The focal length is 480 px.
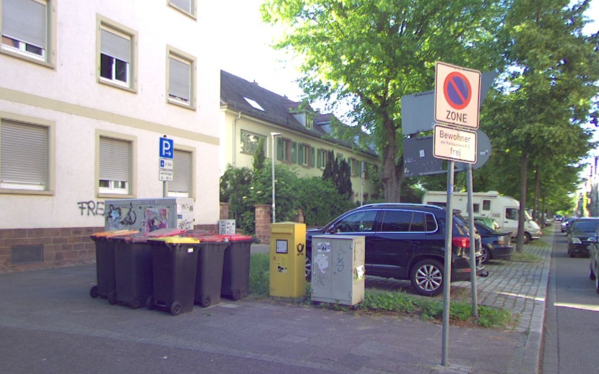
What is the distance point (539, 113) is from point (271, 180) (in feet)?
34.0

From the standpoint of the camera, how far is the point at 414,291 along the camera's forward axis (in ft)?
30.1

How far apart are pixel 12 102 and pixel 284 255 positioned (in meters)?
7.44

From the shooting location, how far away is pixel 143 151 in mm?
14183

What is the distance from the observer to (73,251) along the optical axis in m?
11.8

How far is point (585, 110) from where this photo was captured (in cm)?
1731

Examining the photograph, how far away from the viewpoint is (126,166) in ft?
45.1

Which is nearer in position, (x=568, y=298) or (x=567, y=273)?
(x=568, y=298)

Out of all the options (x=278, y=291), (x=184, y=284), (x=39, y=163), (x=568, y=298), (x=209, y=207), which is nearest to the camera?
(x=184, y=284)

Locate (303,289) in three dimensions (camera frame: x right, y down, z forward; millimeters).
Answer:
(60, 1665, 7980)

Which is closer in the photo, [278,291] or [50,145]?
[278,291]

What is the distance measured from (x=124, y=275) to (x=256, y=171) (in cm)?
1475

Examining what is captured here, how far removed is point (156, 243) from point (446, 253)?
5198 millimetres

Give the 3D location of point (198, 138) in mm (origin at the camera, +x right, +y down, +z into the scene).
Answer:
(-3505, -1623, 16468)

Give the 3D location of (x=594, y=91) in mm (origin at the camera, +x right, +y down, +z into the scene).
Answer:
(9049, -2802, 15630)

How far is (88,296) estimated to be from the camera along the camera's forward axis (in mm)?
7501

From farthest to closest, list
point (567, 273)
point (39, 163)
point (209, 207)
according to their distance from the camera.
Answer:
point (209, 207)
point (567, 273)
point (39, 163)

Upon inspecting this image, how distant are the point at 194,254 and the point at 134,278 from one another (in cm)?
98

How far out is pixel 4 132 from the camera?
34.7ft

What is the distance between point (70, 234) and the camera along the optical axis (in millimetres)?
11746

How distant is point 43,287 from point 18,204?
332 cm

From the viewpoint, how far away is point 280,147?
2965cm
